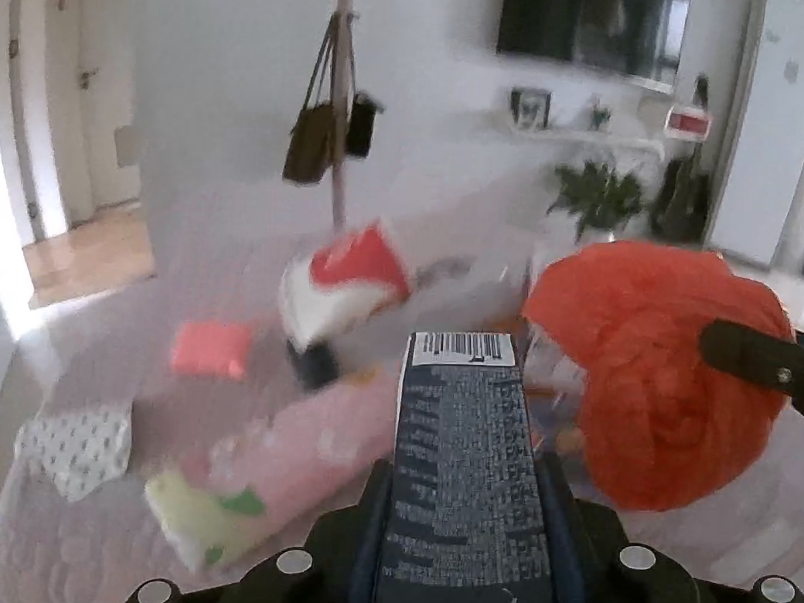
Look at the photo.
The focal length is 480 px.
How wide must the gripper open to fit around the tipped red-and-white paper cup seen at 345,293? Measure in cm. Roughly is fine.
approximately 7 centimetres
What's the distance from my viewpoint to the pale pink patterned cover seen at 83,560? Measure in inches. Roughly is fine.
approximately 7 inches
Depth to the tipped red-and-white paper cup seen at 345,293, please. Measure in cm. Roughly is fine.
approximately 25 centimetres
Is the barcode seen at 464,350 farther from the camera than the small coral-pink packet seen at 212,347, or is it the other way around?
the small coral-pink packet
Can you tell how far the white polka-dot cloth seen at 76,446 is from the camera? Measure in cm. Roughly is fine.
approximately 20 centimetres
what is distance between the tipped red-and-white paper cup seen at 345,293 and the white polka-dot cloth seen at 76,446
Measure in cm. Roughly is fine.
approximately 19 centimetres
